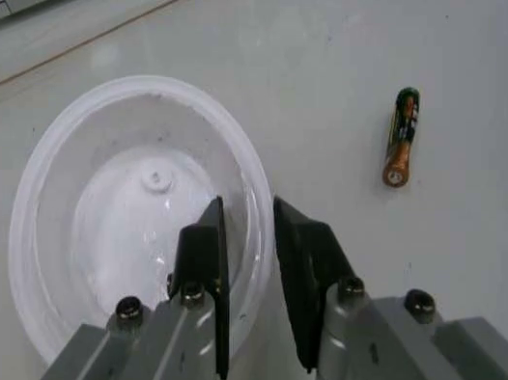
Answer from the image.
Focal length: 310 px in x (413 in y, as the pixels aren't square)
> Nearer to camera: the small battery, or the white plastic lid?
the small battery
> Estimate the physical length of the small battery from the picture. (in millimetres)
approx. 41 mm
